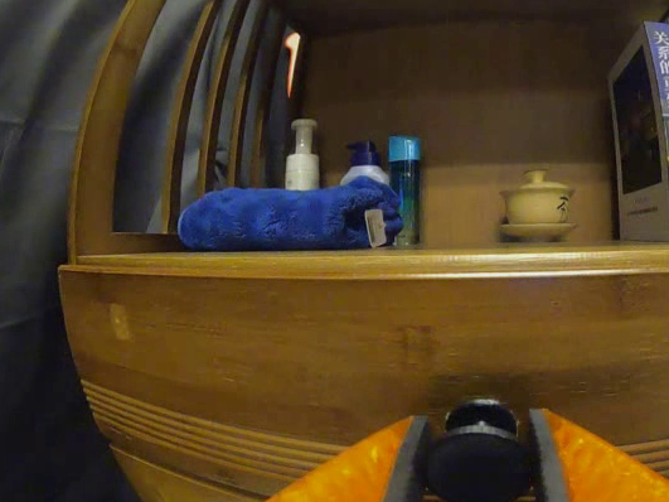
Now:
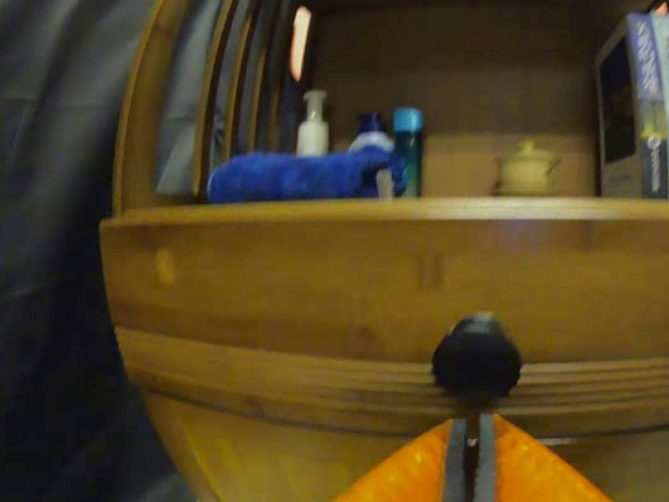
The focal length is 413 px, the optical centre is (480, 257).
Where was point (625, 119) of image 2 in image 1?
[648, 141]
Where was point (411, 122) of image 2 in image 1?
[407, 152]
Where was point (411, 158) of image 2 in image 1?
[408, 191]
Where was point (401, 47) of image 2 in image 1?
[397, 68]
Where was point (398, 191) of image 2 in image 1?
[393, 230]
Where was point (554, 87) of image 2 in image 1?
[565, 108]
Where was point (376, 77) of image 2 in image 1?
[371, 102]
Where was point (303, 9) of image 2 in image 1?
[290, 29]
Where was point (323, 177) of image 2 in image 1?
[299, 217]
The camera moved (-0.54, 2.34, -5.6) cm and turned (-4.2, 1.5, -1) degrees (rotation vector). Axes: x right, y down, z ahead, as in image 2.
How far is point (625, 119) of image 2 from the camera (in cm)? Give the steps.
In image 1: (648, 141)
Lens distortion: too large to triangulate
Estimated depth ≈ 42.3 cm
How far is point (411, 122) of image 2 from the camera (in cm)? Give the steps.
In image 1: (407, 152)
Lens distortion: too large to triangulate
Estimated depth ≈ 51.8 cm
